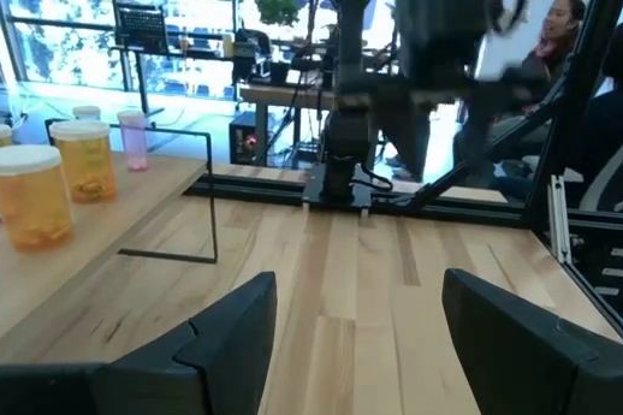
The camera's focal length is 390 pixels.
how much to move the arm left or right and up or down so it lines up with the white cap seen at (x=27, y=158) 208 millimetres to the left and 7 millimetres up.
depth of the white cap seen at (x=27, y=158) 256 millimetres.
